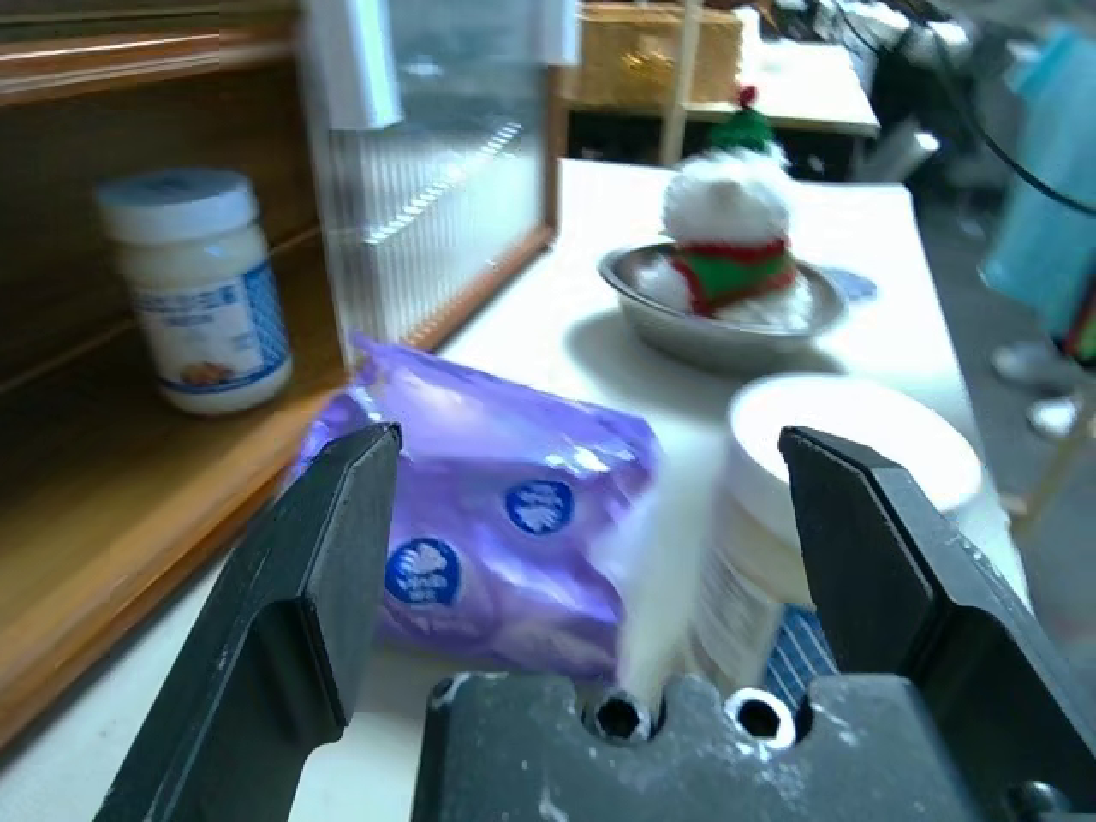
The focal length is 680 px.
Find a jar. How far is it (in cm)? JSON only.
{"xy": [184, 230], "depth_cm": 28.0}
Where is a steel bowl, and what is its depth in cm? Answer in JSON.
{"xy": [709, 343], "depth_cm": 40.4}
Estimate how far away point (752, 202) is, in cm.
38.9
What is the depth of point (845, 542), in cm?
9.0
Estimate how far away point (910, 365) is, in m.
0.440
